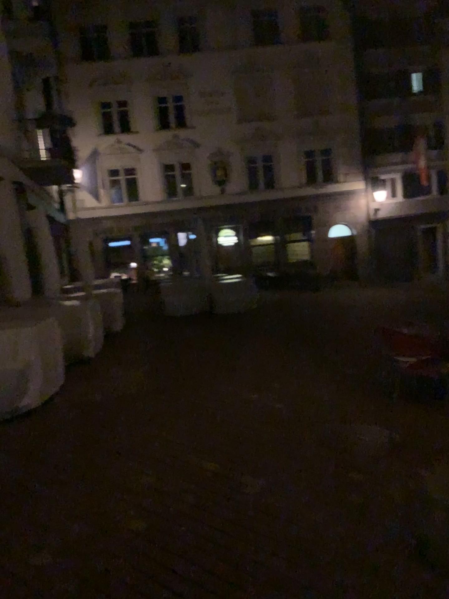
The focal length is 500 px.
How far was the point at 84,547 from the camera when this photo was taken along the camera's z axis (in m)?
2.78

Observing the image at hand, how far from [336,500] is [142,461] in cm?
153

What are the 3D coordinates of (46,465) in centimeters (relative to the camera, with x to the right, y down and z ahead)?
(-137, 134, 389)

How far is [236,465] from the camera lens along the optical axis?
3.80 metres

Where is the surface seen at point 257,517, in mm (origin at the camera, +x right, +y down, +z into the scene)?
(206, 1365, 3057)

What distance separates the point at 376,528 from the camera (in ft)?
9.44

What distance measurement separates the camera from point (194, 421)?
189 inches

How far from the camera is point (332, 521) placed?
2.97m

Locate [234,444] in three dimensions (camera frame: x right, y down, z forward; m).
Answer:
(0.09, 1.27, 4.21)

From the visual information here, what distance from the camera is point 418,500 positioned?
306 cm

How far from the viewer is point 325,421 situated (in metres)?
4.69

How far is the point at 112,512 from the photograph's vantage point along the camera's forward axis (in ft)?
10.3

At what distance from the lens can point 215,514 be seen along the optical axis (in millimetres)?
3100

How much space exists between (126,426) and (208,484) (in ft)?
4.74
